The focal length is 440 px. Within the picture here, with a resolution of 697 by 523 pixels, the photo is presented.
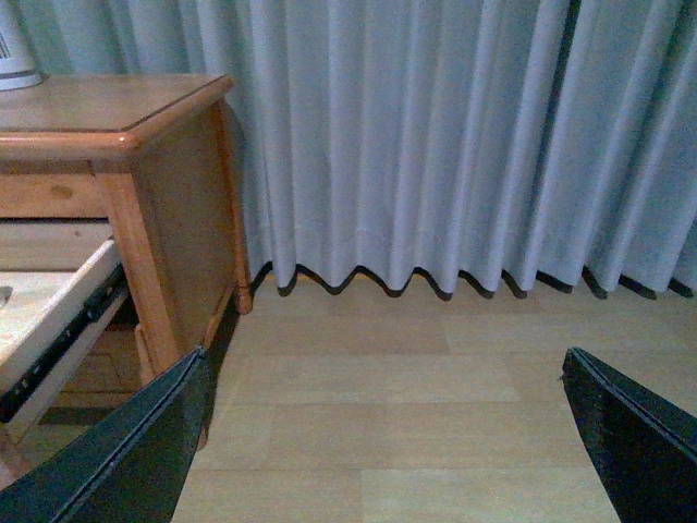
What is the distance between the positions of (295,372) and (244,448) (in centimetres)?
18.7

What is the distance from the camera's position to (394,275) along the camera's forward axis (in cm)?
102.9

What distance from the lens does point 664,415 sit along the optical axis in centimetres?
7.5

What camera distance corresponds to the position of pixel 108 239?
0.514 metres

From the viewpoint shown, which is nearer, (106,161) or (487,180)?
(106,161)

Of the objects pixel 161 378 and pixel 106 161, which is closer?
pixel 161 378

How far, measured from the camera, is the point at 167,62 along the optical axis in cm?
80.1

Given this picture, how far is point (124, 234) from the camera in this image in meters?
0.478

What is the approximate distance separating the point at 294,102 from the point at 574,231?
0.680m

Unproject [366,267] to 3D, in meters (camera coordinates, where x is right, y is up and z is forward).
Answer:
(0.044, -0.002, 1.096)

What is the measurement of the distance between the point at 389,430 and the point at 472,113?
1.950 feet

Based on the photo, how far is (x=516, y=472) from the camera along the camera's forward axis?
2.170 ft

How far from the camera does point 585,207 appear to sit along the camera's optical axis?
938mm

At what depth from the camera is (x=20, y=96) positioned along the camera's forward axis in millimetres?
590

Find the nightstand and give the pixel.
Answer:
(175, 163)

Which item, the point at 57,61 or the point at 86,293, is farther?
the point at 57,61

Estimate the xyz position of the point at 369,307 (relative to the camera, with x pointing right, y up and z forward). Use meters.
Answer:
(0.049, -0.097, 1.031)

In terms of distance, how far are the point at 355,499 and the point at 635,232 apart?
0.867 metres
